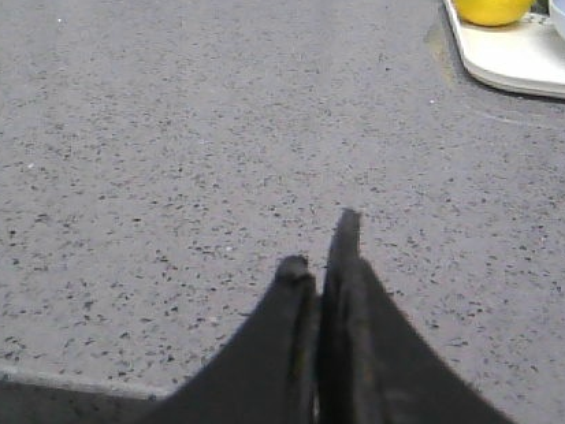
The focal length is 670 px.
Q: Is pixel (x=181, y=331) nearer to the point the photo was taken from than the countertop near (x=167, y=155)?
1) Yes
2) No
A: 1) Yes
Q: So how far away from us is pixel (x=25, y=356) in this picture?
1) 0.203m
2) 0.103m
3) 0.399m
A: 1) 0.203m
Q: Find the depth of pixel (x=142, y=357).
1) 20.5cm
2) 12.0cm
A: 1) 20.5cm
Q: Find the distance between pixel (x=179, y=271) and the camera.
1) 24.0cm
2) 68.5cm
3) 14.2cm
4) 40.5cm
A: 1) 24.0cm
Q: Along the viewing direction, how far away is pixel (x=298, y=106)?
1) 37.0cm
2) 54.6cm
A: 1) 37.0cm
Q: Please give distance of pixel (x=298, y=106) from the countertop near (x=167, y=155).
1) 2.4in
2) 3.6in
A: 2) 3.6in
